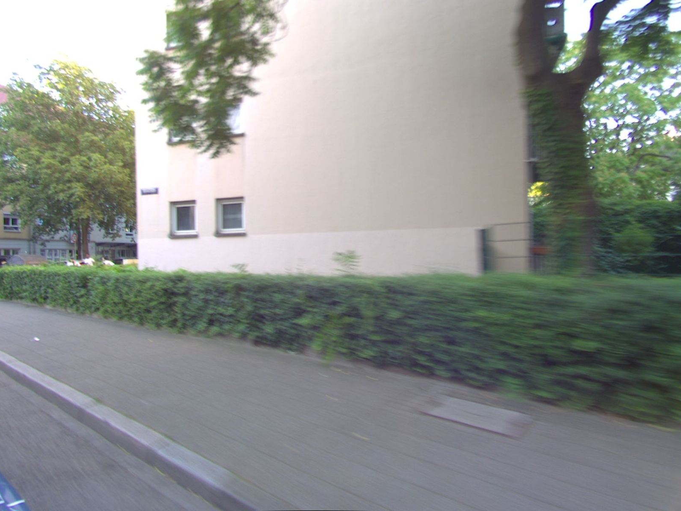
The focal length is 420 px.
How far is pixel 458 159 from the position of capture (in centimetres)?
1030

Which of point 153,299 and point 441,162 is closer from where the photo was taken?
point 153,299

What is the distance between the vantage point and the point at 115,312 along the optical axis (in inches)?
380

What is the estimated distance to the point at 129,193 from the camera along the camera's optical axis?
78.7 feet

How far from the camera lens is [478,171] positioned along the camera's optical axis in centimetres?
1018

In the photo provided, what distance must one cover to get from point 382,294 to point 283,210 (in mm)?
7044

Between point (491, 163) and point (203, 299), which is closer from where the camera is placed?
point (203, 299)

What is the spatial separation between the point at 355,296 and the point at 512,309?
1.84 meters

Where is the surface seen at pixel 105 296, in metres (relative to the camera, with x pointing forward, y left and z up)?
(9.90, 5.62, -0.95)

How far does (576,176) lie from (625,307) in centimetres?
320

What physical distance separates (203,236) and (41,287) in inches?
221

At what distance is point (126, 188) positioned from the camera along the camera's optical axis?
24.4 metres

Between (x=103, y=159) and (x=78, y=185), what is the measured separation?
184 centimetres

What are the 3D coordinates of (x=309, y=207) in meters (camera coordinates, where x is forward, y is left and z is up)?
(11.30, 0.83, 1.24)

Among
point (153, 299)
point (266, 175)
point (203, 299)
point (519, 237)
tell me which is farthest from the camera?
point (266, 175)

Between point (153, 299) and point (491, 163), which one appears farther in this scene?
point (491, 163)

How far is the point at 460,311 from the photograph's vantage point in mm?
4342

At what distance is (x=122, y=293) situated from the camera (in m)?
9.12

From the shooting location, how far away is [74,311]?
36.6ft

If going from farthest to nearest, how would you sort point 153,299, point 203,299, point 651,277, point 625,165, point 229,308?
point 625,165 → point 153,299 → point 203,299 → point 229,308 → point 651,277

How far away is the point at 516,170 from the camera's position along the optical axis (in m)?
9.95

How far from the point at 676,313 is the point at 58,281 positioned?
13451 millimetres

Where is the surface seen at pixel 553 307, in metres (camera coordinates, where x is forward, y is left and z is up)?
(3.87, -1.88, -0.44)
